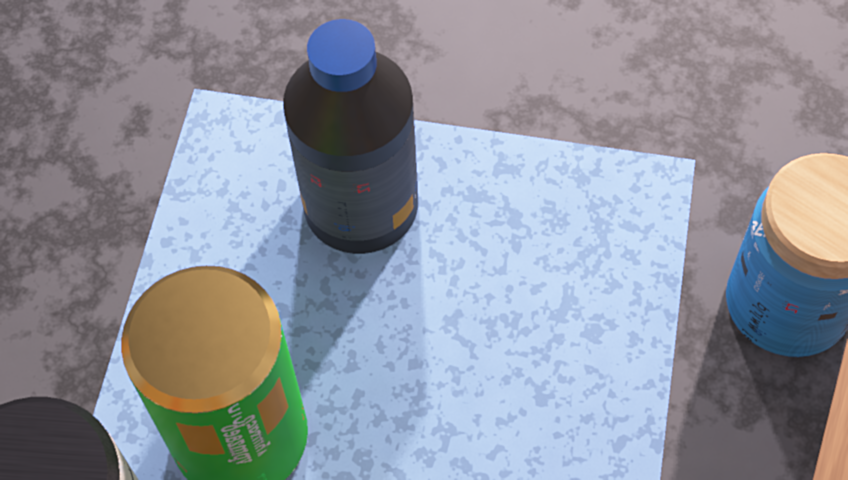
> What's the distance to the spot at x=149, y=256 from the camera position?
Approximately 28.7 inches.
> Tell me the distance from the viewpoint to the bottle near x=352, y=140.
Roughly 25.1 inches from the viewpoint.
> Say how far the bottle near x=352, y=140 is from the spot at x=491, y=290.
Close to 4.9 inches.
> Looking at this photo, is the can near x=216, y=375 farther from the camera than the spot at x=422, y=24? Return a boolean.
false
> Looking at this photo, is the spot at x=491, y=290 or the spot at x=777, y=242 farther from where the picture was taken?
The spot at x=491, y=290, by depth.
